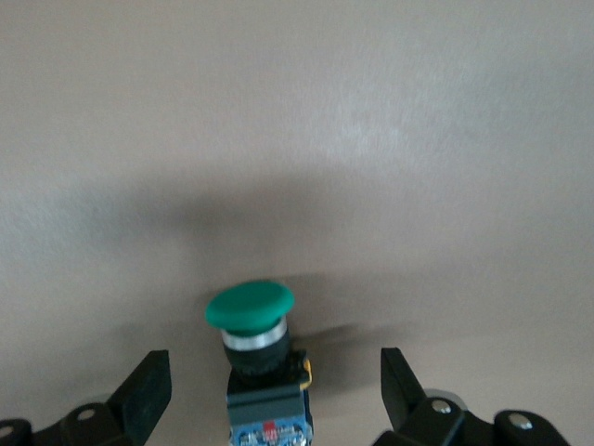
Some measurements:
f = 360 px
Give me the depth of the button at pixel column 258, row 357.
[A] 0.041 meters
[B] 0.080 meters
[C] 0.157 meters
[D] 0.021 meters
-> C
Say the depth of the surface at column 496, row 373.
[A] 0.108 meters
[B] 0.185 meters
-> B
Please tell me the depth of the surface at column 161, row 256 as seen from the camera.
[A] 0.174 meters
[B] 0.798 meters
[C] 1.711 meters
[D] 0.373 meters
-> A
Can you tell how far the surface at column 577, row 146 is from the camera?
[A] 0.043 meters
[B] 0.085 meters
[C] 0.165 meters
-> C
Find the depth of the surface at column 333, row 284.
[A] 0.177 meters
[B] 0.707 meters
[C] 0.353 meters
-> A
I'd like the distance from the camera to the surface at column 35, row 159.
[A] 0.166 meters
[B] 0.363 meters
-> A
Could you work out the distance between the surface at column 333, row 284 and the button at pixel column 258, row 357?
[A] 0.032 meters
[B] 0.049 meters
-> B
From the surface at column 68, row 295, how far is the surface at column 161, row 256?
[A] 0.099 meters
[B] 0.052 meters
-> B
